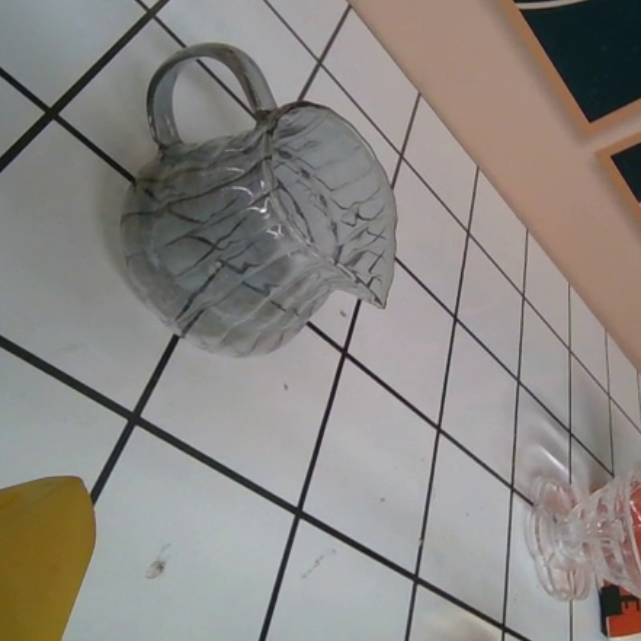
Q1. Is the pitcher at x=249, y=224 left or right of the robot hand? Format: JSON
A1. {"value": "left"}

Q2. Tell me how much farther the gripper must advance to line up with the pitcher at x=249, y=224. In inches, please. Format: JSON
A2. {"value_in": 5.7}

